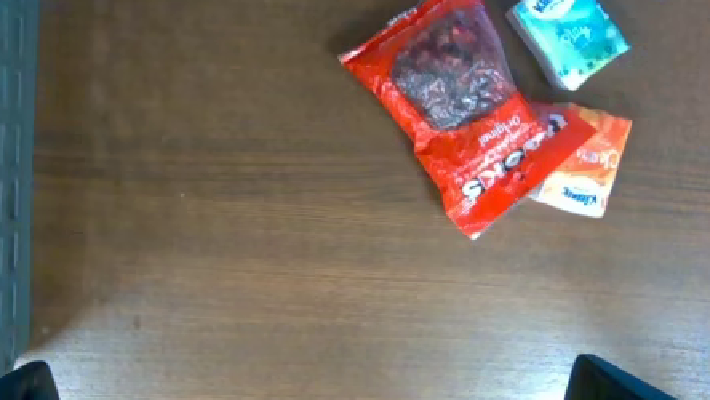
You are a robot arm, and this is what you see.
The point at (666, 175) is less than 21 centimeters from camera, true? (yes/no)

No.

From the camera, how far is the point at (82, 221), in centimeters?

The point at (82, 221) sits about 39.2 centimeters away.

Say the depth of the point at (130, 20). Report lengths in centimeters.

Looks like 38.5 centimeters.

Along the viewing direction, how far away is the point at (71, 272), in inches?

The camera is 15.5 inches from the point at (71, 272).

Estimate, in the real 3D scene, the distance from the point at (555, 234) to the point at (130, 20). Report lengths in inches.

14.6 inches

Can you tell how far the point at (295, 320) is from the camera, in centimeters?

41.0 centimeters.

